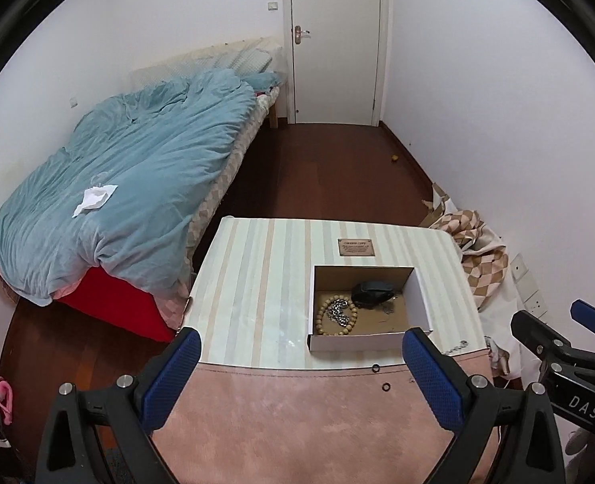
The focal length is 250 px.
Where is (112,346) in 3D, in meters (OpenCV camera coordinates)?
(-0.785, 0.423, 0.747)

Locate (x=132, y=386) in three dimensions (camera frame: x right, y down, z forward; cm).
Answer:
(-5.6, 4.7, 5.8)

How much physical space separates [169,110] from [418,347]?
1697mm

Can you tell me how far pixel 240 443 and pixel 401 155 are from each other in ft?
6.775

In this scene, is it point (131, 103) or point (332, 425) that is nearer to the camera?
point (332, 425)

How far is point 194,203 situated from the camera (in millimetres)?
552

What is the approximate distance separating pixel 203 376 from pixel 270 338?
0.128 metres

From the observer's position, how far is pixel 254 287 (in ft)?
1.458

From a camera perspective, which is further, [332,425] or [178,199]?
[178,199]

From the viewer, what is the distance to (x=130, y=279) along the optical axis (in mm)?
398

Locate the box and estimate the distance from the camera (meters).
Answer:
(354,342), 0.322 meters

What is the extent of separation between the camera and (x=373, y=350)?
35.2cm

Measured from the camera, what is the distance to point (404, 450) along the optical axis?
0.230 metres

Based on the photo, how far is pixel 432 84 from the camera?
3.750 feet

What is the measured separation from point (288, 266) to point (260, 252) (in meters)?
0.070

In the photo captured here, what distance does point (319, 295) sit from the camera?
42.7 cm

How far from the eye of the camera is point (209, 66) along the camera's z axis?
168.9 centimetres

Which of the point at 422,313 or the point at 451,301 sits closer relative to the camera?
the point at 422,313
